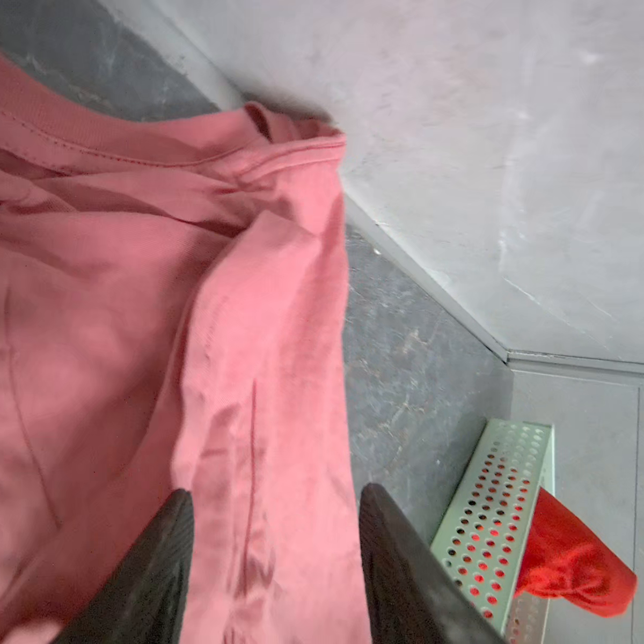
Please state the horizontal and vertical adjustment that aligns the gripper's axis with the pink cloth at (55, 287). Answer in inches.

The sideways and vertical offset from the gripper's axis to the pink cloth at (55, 287) is 2.9 in to the left and 1.6 in up.

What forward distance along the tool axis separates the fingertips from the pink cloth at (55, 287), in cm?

The pink cloth at (55, 287) is 4.8 cm ahead.

